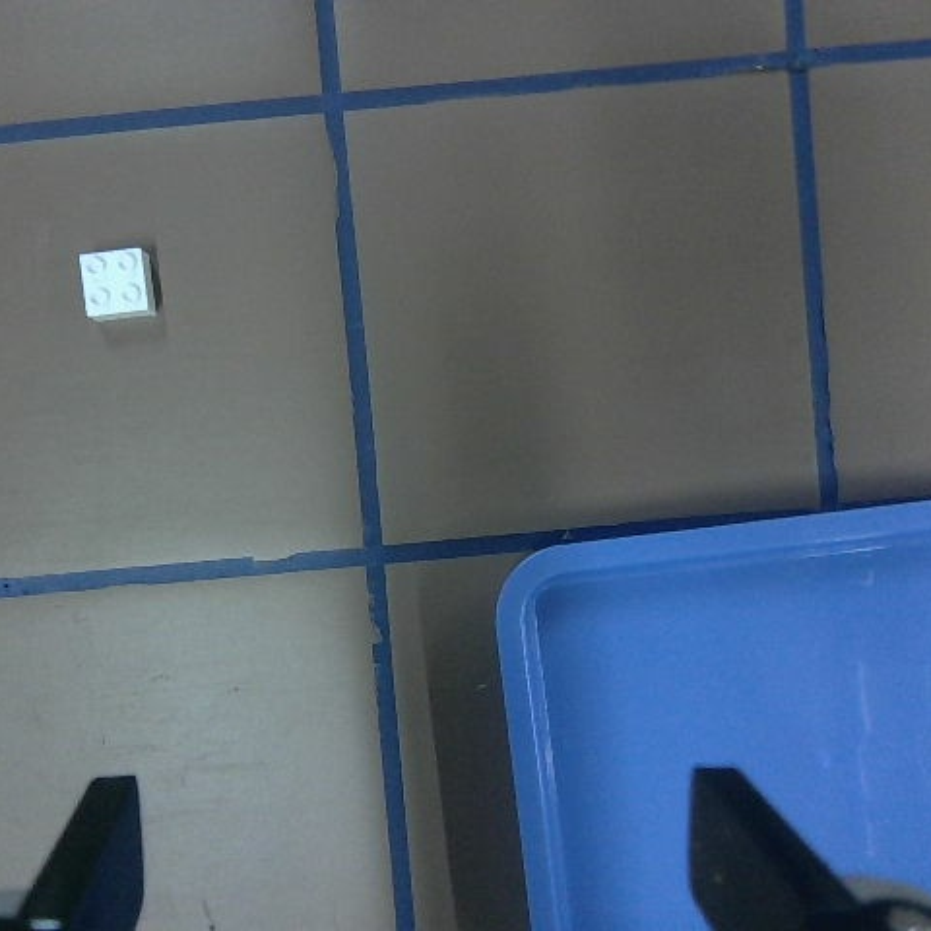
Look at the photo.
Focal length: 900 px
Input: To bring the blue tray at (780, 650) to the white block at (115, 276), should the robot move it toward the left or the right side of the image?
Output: left
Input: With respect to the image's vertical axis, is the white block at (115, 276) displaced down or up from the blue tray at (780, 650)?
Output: up
